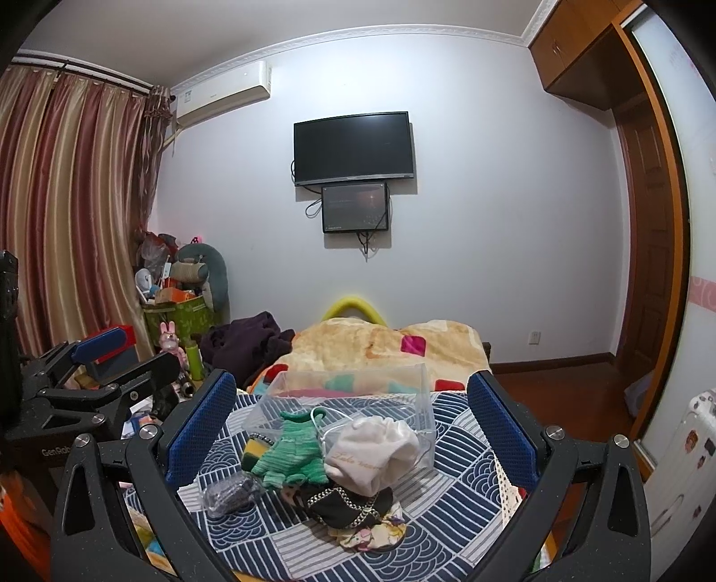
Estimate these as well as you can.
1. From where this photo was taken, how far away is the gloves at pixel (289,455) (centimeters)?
25.8 cm
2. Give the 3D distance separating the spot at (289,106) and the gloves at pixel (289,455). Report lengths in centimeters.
198.1 cm
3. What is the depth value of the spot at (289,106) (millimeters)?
1534 mm
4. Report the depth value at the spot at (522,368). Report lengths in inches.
64.8 in
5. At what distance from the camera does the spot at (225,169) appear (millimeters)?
1700 mm
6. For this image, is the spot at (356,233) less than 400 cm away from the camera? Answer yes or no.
Yes
